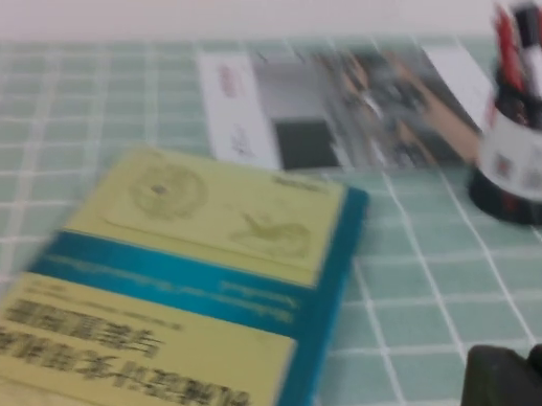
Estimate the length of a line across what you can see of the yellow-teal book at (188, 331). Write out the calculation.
Real span ≈ 20.5 cm
Edges: (14, 283), (319, 368)
Span in the image = √((319 - 14)² + (368 - 283)²) = 317 px
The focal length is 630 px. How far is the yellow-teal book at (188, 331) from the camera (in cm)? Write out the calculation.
Depth = focal length × real span / span in the image = 630 × 20.5 / 317 = 40.7 cm
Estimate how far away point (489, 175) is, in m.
0.502
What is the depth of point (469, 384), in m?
0.115
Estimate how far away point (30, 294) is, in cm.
40.7
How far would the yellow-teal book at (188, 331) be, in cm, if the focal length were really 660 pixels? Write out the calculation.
Depth = focal length × real span / span in the image = 660 × 20.5 / 317 = 42.7 cm
